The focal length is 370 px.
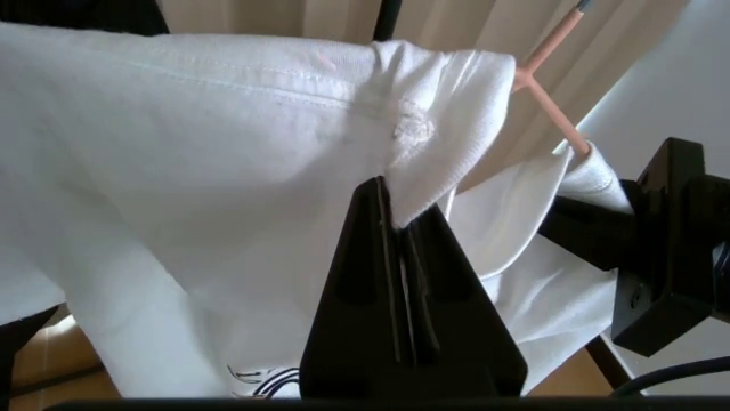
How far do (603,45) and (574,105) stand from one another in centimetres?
23.7

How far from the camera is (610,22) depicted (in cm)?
83.7

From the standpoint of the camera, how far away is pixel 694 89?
908 millimetres

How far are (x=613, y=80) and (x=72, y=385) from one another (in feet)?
5.57

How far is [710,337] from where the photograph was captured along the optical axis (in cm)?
101.2

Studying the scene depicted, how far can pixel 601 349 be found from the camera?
1.28 meters

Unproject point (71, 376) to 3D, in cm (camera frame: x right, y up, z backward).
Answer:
(-74.2, -43.7, -92.8)

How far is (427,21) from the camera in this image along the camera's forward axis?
653 mm

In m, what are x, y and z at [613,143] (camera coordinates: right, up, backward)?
(0.770, 0.191, -1.114)

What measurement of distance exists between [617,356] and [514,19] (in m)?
1.17

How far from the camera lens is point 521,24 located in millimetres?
741

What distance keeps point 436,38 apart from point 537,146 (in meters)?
0.74

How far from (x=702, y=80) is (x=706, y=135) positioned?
134 millimetres

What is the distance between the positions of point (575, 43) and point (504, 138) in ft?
1.12

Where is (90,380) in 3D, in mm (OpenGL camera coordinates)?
(-699, -453, -936)

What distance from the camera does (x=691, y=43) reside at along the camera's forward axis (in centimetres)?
89.8

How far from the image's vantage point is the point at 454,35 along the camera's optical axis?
0.70m

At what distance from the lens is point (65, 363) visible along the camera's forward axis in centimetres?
94.1
